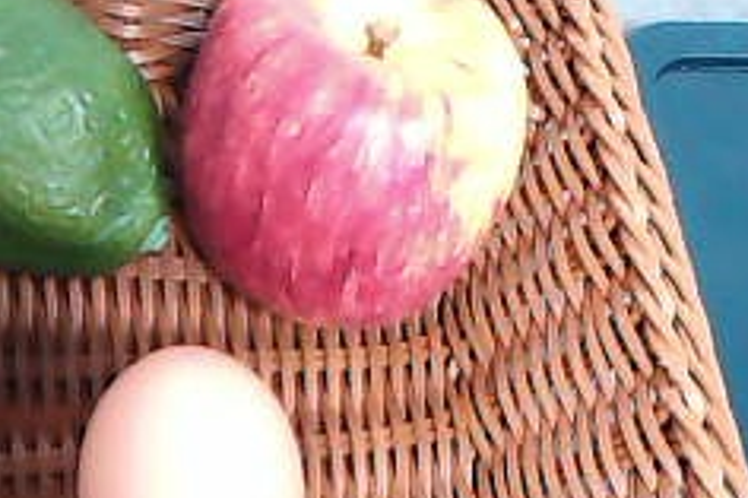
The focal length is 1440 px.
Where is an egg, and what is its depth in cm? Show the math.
Location: (191, 458)
Opposite edges: (80, 494), (302, 494)
Apparent span = 302 - 80 = 222 px
True span ≈ 4.2 cm
Depth = focal length × true span / apparent span = 1440 × 4.2 / 222 = 27.2 cm
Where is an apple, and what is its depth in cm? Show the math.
Location: (353, 115)
Opposite edges: (185, 99), (511, 181)
Apparent span = √((511 - 185)² + (181 - 99)²) = 336 px
True span ≈ 6.7 cm
Depth = focal length × true span / apparent span = 1440 × 6.7 / 336 = 28.7 cm
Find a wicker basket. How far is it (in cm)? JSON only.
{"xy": [530, 490], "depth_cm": 31.3}
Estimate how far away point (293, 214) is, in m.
0.28
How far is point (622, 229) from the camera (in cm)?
30.2
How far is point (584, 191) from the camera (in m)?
0.31
